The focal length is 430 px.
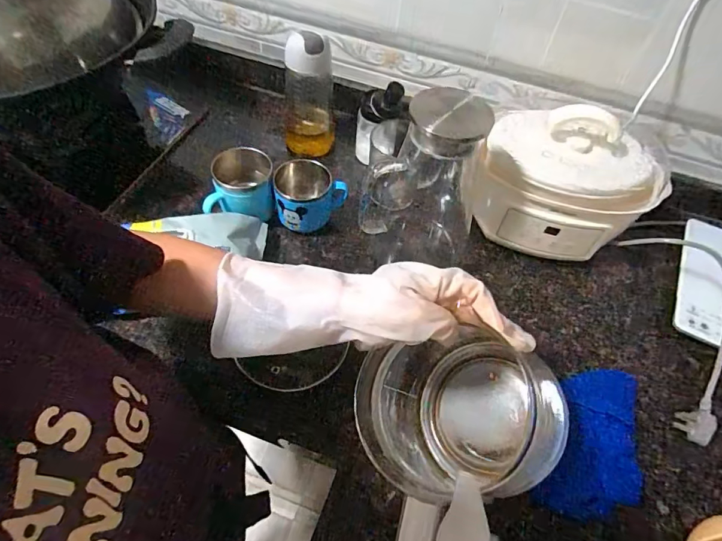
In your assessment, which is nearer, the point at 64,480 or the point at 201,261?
the point at 64,480

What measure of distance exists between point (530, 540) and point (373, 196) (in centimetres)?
47.2

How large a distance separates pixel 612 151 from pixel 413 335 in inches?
16.87

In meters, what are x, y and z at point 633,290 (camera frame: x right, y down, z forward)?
(0.389, 0.029, 0.613)

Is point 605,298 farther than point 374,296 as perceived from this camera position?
Yes

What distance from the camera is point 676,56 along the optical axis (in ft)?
1.89

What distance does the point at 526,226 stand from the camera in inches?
23.34

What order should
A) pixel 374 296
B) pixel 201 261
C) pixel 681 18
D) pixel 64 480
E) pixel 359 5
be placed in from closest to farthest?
pixel 64 480 → pixel 374 296 → pixel 201 261 → pixel 681 18 → pixel 359 5

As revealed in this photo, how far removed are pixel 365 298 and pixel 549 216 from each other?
13.64 inches

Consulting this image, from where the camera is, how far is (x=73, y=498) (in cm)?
20.5

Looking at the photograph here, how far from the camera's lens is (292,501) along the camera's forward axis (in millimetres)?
1102

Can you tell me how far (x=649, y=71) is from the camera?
1.927 feet

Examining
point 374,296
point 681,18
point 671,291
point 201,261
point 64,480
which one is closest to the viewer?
point 64,480

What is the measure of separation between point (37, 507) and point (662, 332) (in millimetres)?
669

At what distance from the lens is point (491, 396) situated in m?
0.46

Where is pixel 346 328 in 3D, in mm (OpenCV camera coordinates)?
(-11, 47, 343)

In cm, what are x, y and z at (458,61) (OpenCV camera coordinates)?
(15.6, -33.0, 69.5)

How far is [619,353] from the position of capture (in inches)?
22.33

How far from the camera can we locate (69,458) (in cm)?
21.0

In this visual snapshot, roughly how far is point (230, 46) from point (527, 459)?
0.81 m

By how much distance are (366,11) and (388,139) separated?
0.21 meters

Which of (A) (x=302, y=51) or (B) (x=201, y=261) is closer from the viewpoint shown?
(B) (x=201, y=261)

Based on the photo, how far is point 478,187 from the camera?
1.974 ft
